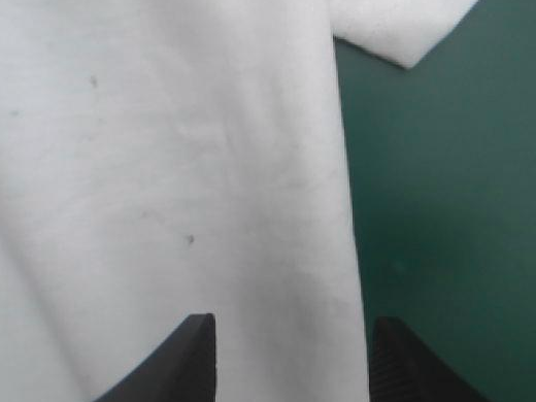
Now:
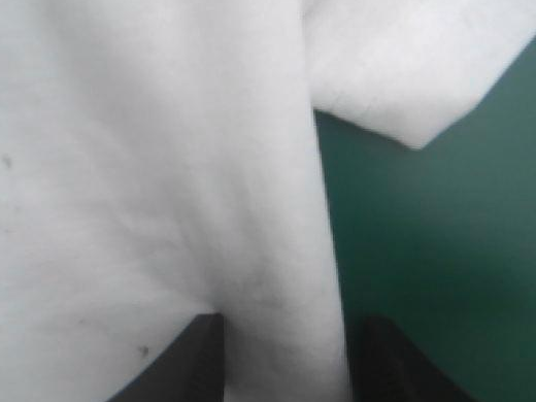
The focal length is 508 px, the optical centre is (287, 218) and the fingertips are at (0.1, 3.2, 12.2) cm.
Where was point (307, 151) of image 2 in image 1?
[327, 59]
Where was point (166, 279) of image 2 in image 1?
[211, 179]
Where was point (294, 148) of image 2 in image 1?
[318, 55]
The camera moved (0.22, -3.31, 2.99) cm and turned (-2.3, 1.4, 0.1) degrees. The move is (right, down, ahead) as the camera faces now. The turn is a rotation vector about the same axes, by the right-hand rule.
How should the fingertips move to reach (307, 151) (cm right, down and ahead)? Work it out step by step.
In image 1: (327, 59)
Lens distortion: small
Without the rotation = (327, 59) rotated by (2.3, -1.4, -0.1) degrees = (315, 37)
Disparity in y = 37 - 151 = -114 px
Pixels from centre = 37 - 218 = -181 px
Depth = (focal length · move down - pixels from centre · move ahead) / disparity = (508 · (-3.31) - (-181) · 2.99) / (-114) = (-1681.48 - (-541.19)) / (-114) = -1140.29 / (-114) = 10.0 cm
Right of the camera = (x - centre x) · depth / focal length = (307 - 287) · 10.0 / 508 = 0.4 cm
Down from the camera = (y - centre y) · depth / focal length = (151 - 218) · 10.0 / 508 = -1.3 cm
Offset = (right, down, depth) - fingertips = (0.4, -1.3, 10.0) - (0.1, 3.2, 12.2) = (0.3, -4.5, -2.2) cm
Between the fingers? no
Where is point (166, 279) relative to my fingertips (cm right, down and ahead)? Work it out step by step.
In image 1: (211, 179)
Lens distortion: small
Without the rotation = (211, 179) rotated by (2.3, -1.4, -0.1) degrees = (198, 158)
Disparity in y = 158 - 279 = -121 px
Pixels from centre = 158 - 218 = -60 px
Depth = (focal length · move down - pixels from centre · move ahead) / disparity = (508 · (-3.31) - (-60) · 2.99) / (-121) = (-1681.48 - (-179.4)) / (-121) = -1502.08 / (-121) = 12.4 cm
Right of the camera = (x - centre x) · depth / focal length = (166 - 287) · 12.4 / 508 = -3.0 cm
Down from the camera = (y - centre y) · depth / focal length = (279 - 218) · 12.4 / 508 = 1.5 cm
Offset = (right, down, depth) - fingertips = (-3.0, 1.5, 12.4) - (0.1, 3.2, 12.2) = (-3.1, -1.7, 0.2) cm
Between the fingers? maybe
